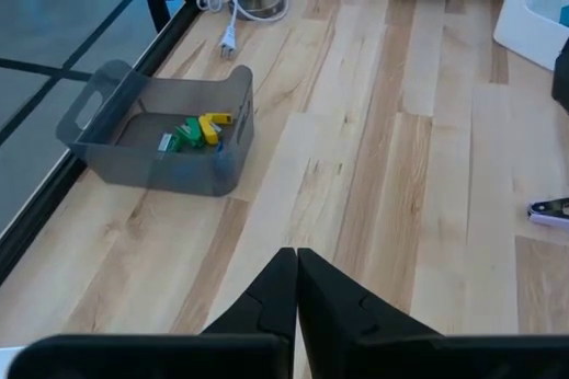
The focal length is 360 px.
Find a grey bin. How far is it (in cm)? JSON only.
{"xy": [148, 103], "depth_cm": 48.6}
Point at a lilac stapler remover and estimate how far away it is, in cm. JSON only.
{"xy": [545, 211], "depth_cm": 34.8}
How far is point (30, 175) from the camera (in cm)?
161.4
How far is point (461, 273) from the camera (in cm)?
33.1
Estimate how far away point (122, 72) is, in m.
0.446
